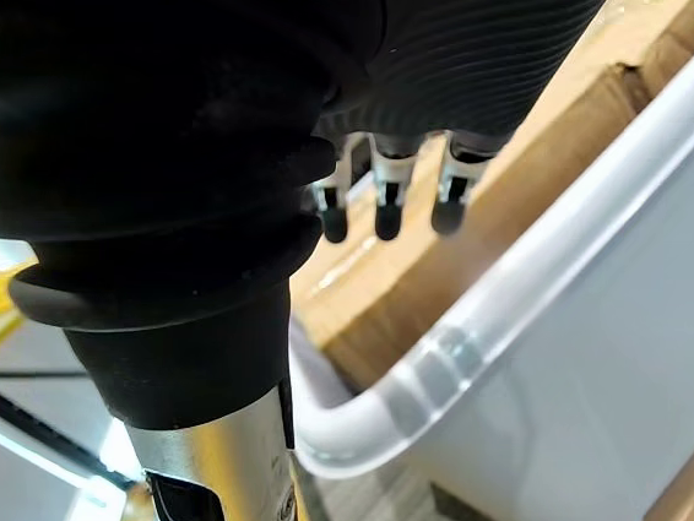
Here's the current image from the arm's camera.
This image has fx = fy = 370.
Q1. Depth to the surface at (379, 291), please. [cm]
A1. About 21 cm.

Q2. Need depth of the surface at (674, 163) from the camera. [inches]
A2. About 8 in.

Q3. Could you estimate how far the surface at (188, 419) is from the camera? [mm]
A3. About 59 mm.

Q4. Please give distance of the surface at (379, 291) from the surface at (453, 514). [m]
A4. About 0.55 m.

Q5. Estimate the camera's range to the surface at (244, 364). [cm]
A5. About 6 cm.

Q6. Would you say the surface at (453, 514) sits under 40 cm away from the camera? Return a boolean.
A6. False

